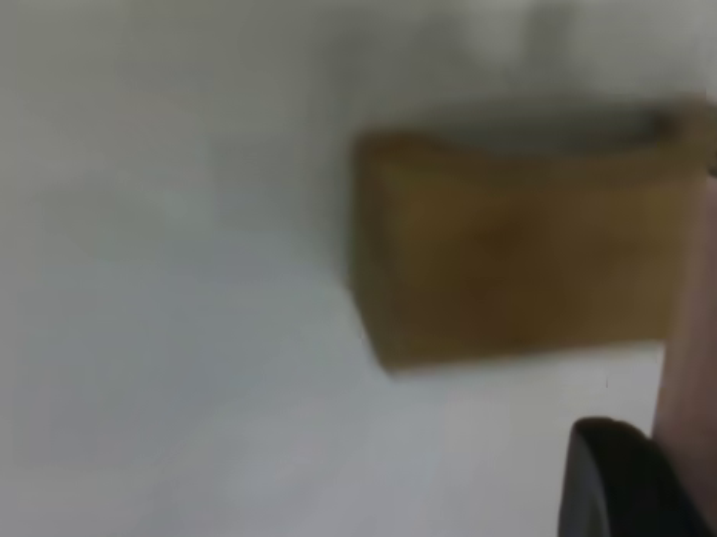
### which is nearer, point (414, 39) or point (379, 388)
Tell me briefly.
Between point (379, 388) and point (414, 39), the nearer to the camera turns out to be point (414, 39).

### Quick one: depth of point (600, 256) (centimetres)? Roughly is fine. Tell me briefly.
In this image, the depth of point (600, 256) is roughly 16 cm.

### Would point (353, 13) be more than 37 cm from the camera in this shot?
no

### How much larger is the depth of point (390, 408) than that of point (665, 231) (centimetres)? Roughly is fine. Tell me briefly.
From the camera, point (390, 408) is more distant than point (665, 231) by 5 cm.

